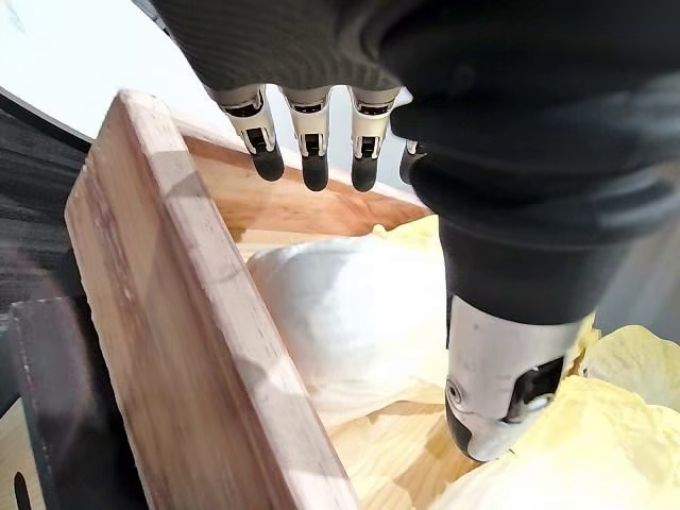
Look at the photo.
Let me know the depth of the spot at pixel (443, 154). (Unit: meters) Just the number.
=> 0.058
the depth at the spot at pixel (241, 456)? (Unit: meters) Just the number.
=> 0.084
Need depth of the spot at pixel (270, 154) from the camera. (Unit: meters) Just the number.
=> 0.159
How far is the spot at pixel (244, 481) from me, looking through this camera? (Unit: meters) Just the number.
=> 0.084
